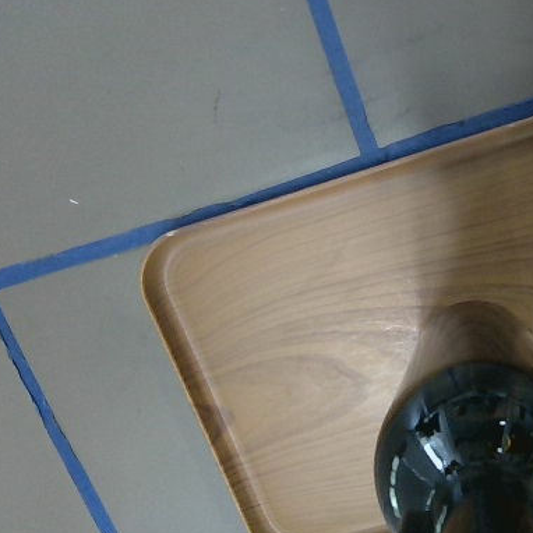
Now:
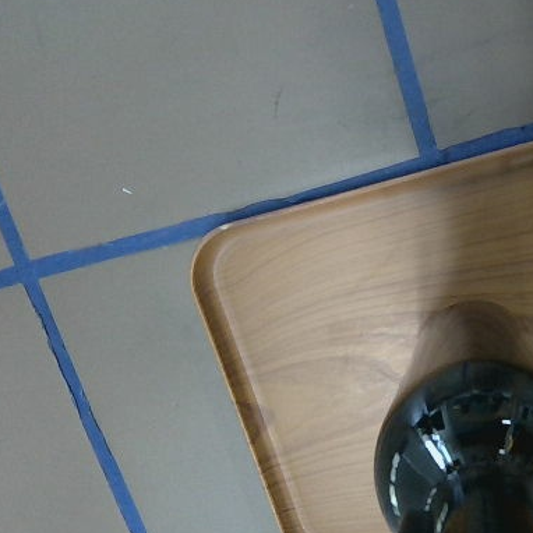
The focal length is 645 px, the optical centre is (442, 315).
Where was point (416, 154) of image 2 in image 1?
[357, 152]
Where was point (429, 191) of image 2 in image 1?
[373, 189]
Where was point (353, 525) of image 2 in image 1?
[319, 518]
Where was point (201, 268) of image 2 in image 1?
[151, 275]
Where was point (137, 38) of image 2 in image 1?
[72, 48]
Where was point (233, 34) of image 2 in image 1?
[167, 40]
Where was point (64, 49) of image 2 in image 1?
[1, 63]
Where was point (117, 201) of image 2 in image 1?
[65, 212]
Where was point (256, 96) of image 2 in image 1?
[194, 102]
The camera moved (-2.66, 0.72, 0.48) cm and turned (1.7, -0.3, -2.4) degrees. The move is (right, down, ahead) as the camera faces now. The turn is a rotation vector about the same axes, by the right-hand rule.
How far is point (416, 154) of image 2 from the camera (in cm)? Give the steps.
Same point in image 1: (357, 152)
Lens distortion: small
Without the rotation = (357, 152) rotated by (-1.7, 0.3, 2.4) degrees = (367, 169)
Parallax in x = 367 − 416 = -49 px
Pixels from centre = 367 − 442 = -75 px
Depth = (focal length × move right − pixels from centre × move ahead) ÷ parallax = (645 × (-2.66) − (-75) × 0.48) ÷ (-49) = (-1715.7 − (-36)) ÷ (-49) = -1679.7 ÷ (-49) = 34.3 cm
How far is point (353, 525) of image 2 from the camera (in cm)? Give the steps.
Same point in image 1: (319, 518)
Lens distortion: small
Without the rotation = (319, 518) rotated by (-1.7, 0.3, 2.4) degrees = (312, 534)
Parallax in x = 312 − 353 = -41 px
Pixels from centre = 312 − 442 = -130 px
Depth = (focal length × move right − pixels from centre × move ahead) ÷ parallax = (645 × (-2.66) − (-130) × 0.48) ÷ (-41) = (-1715.7 − (-62.4)) ÷ (-41) = -1653.3 ÷ (-41) = 40.3 cm
